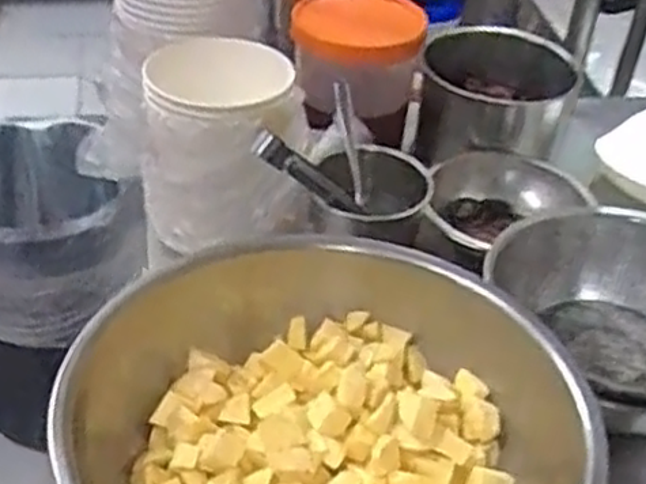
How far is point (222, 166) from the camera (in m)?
0.803
